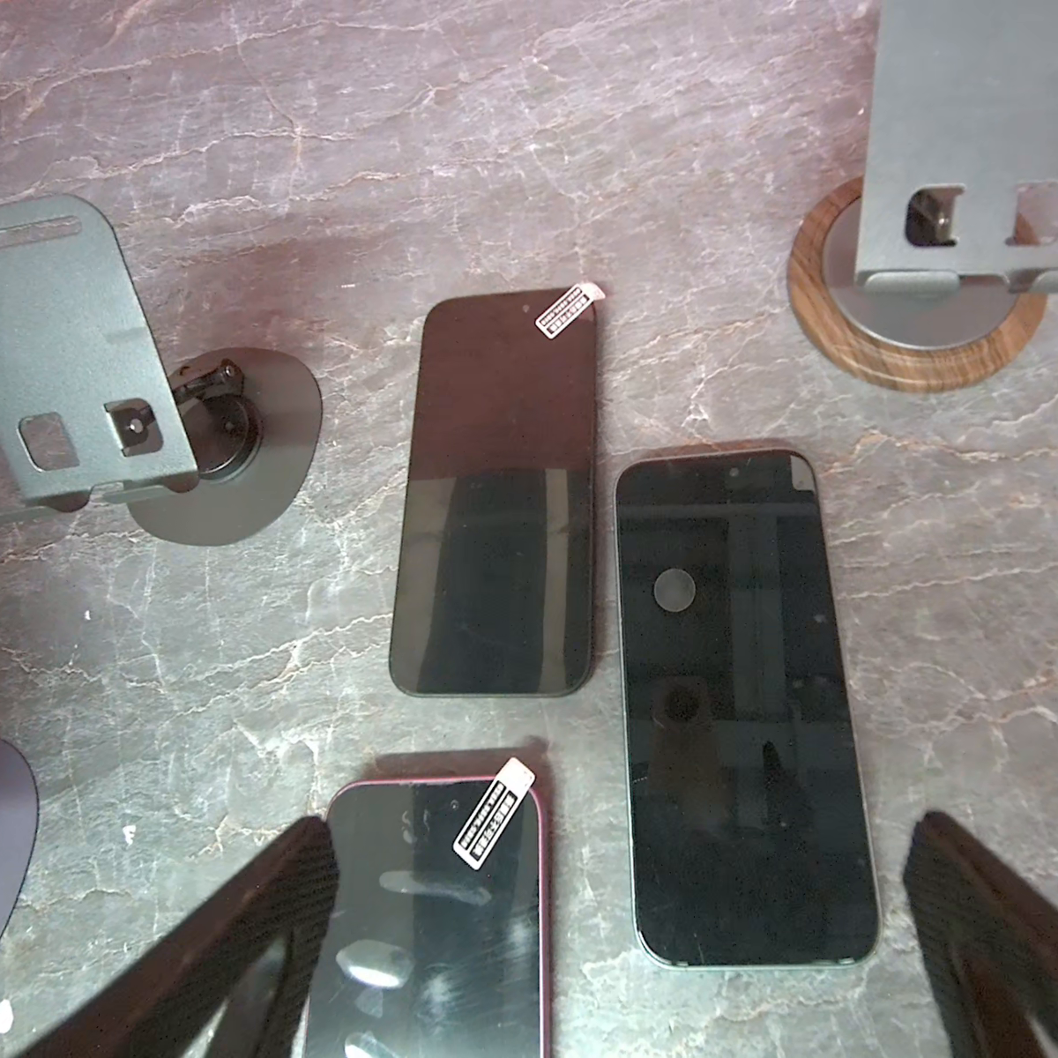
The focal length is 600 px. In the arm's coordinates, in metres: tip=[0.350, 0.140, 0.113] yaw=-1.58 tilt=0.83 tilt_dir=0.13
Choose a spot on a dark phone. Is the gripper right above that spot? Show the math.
Dark phone: at (755, 875)
Going straight down, the gripper lands at: (652, 802)
Offset right in the picture ≈ 0.029 m
Offset up in the picture ≈ -0.019 m
Picture right, in the arm's axes = (cos(yaw), sin(yaw)) = (cos(-1.58), sin(-1.58)) = (-0.009, -1.000)
Picture up, in the arm's axes = (-sin(yaw), cos(yaw)) = (1.000, -0.009)
Move = offset right × picture right + offset up × picture up = 0.029 × (-0.009, -1.000) + (-0.019) × (1.000, -0.009) = (-0.019, -0.029) m
New position = tip + move = (0.350, 0.140) + (-0.019, -0.029) = (0.331, 0.111) m
Length of the move = √((-0.019)² + (-0.029)²) = 0.035 m
Lined up (within 0.02 m)? 0.035 ≥ 0.02, so no
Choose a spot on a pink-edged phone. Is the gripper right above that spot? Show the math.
Pink-edged phone: at (431, 972)
Going straight down, the gripper lands at: (652, 802)
Offset right in the picture ≈ -0.066 m
Offset up in the picture ≈ -0.043 m
Picture right, in the arm's axes = (cos(yaw), sin(yaw)) = (cos(-1.58), sin(-1.58)) = (-0.009, -1.000)
Picture up, in the arm's axes = (-sin(yaw), cos(yaw)) = (1.000, -0.009)
Move = offset right × picture right + offset up × picture up = -0.066 × (-0.009, -1.000) + (-0.043) × (1.000, -0.009) = (-0.042, 0.066) m
New position = tip + move = (0.350, 0.140) + (-0.042, 0.066) = (0.308, 0.206) m
Length of the move = √((-0.042)² + 0.066²) = 0.078 m
Lined up (within 0.02 m)? 0.078 ≥ 0.02, so no
